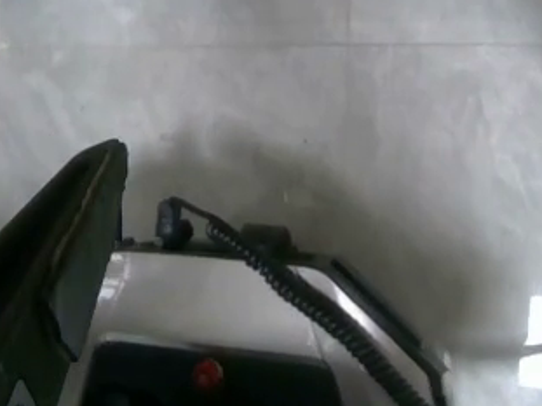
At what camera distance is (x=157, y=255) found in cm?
59.6

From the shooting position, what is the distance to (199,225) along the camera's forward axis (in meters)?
0.632

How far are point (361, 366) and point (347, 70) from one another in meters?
0.407

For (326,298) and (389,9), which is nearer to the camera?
(326,298)

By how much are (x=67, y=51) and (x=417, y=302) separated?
645 millimetres

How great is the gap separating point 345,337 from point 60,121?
0.608 m

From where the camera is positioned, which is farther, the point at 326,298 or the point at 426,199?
the point at 426,199

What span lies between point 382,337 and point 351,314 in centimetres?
3.7

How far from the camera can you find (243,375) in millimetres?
582

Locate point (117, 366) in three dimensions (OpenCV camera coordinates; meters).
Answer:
(-0.158, 0.169, 0.624)

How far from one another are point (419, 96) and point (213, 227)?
340 mm

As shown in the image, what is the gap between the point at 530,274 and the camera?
73.8 centimetres

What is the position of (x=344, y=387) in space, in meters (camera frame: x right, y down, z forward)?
(0.069, 0.172, 0.551)

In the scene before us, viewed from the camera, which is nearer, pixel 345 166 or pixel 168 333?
pixel 168 333

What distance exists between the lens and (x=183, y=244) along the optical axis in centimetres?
62.4

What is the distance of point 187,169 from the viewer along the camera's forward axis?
86.4 centimetres

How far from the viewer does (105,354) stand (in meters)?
0.627

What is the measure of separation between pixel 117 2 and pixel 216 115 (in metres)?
0.236

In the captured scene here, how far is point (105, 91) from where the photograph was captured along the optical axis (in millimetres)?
894

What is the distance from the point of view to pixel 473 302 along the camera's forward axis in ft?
2.509

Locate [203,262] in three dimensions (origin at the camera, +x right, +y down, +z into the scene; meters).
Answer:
(-0.066, 0.057, 0.580)
